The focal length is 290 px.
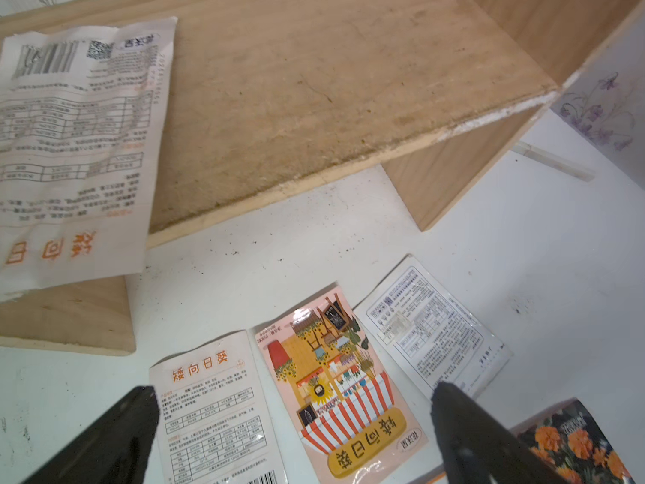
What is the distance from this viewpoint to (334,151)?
6.35 inches

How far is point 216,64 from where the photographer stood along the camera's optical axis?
177 mm

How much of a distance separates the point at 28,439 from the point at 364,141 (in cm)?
41.3

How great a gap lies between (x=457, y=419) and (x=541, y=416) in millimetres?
330

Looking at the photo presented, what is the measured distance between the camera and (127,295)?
32.1cm

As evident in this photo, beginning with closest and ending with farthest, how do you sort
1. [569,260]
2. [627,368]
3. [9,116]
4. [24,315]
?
[9,116], [24,315], [627,368], [569,260]

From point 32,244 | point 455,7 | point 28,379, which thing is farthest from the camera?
point 28,379

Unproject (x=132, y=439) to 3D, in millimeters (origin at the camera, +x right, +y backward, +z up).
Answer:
(-54, -77, -52)

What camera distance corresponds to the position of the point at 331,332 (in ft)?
1.10

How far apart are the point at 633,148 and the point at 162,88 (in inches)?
27.36

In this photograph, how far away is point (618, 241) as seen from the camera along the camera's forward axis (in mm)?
418

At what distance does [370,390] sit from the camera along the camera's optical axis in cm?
31.9

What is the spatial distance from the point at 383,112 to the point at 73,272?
0.586ft

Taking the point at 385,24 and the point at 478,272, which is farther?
the point at 478,272

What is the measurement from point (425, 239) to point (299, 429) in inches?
10.17

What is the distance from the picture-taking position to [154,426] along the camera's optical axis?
0.300 ft

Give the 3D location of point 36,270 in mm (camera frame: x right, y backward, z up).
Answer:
(-129, -118, -12)

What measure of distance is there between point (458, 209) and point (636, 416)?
0.27 m

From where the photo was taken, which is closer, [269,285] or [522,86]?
[522,86]

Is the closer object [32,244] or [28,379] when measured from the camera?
[32,244]

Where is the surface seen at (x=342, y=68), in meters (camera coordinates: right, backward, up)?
(0.012, -0.186, 0.105)

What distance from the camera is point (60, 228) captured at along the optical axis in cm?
12.6

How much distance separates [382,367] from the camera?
33.0 cm
